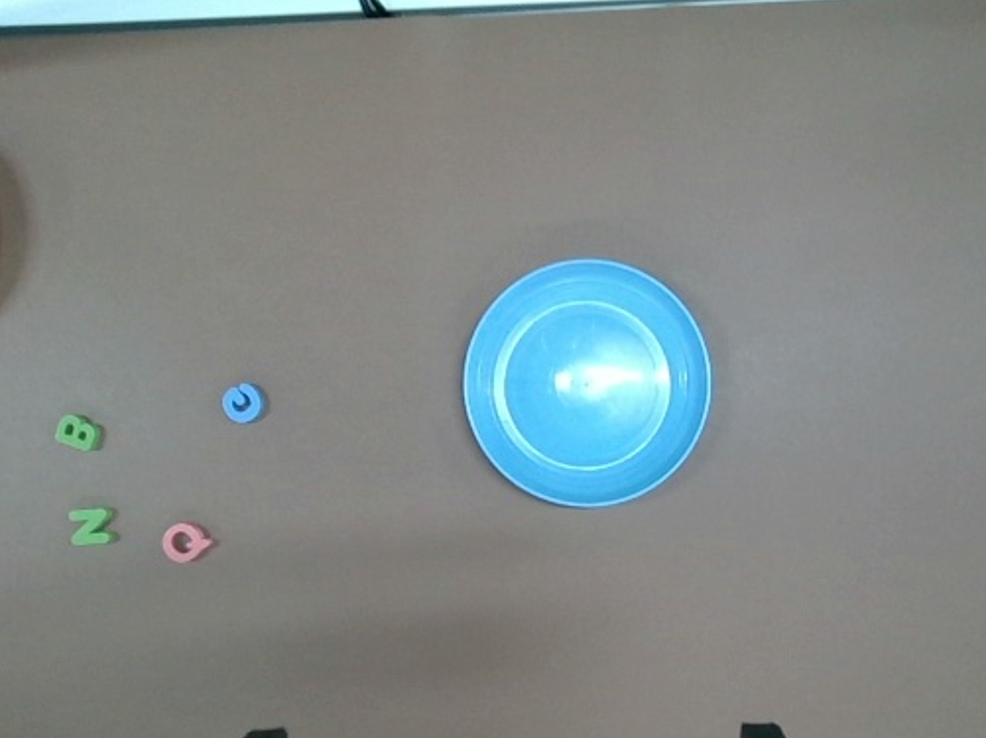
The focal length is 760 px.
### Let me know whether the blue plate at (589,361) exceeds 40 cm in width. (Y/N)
N.

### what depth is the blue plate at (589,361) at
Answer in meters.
It's 0.628 m away.

